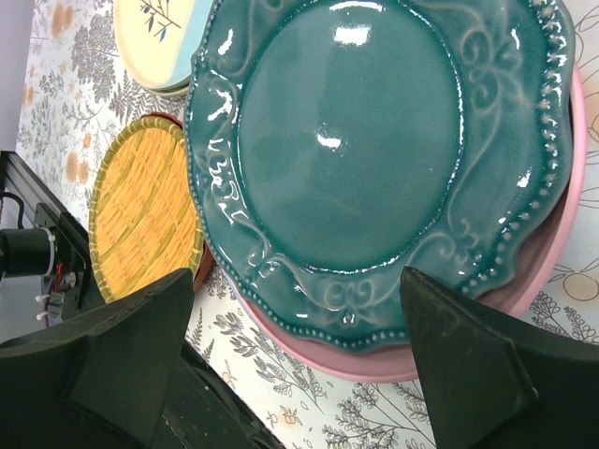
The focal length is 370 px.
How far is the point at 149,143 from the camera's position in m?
0.32

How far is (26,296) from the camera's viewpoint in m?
0.59

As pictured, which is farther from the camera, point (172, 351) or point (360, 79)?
point (360, 79)

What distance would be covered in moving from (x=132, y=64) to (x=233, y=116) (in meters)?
0.18

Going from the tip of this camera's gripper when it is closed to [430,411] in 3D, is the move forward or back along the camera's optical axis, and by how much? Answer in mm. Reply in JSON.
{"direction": "back", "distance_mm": 35}

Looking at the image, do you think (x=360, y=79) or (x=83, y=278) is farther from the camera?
(x=83, y=278)

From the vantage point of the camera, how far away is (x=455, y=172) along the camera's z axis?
145 mm

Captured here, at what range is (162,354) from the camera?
114mm

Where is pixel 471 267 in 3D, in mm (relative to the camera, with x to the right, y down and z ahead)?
(63, 15, 135)

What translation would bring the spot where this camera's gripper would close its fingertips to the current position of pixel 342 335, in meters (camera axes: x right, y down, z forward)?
(0.022, 0.033, 0.029)

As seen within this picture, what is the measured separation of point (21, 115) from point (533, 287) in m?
0.77

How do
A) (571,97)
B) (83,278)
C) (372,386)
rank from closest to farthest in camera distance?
(571,97)
(372,386)
(83,278)

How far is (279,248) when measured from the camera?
0.21 m

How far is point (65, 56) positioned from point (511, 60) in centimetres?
56.4

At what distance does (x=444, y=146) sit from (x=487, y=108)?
0.072 ft

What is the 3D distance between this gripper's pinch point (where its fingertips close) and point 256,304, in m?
0.07

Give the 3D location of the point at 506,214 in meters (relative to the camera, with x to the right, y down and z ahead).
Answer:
(0.071, -0.005, 0.125)

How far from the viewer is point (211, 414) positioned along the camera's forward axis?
0.956 ft

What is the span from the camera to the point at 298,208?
0.20 metres

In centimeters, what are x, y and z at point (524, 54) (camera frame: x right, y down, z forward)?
(7.2, -5.5, 11.6)

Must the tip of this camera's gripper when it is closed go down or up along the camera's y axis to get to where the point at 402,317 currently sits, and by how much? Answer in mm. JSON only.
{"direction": "down", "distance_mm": 19}

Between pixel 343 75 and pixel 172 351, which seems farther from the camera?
pixel 343 75

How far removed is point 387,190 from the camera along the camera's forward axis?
0.17 m

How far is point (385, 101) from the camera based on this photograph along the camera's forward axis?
0.531ft

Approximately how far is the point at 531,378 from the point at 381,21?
14.9 centimetres

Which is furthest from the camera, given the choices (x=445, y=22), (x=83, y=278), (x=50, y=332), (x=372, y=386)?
(x=83, y=278)

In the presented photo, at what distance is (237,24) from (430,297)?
17.5cm
